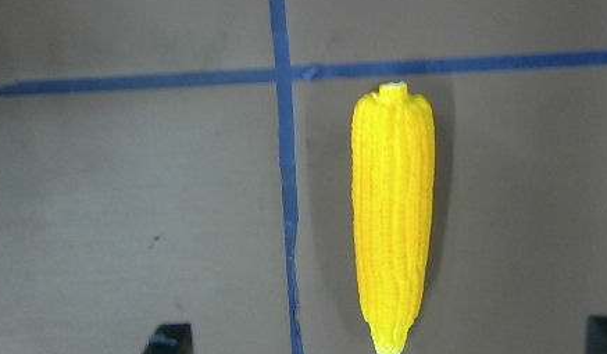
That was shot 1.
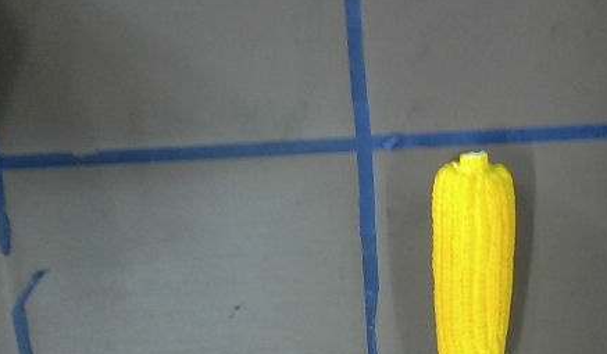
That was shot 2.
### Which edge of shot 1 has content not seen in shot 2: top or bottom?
bottom

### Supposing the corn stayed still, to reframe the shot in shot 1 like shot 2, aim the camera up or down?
up

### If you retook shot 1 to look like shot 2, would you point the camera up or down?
up

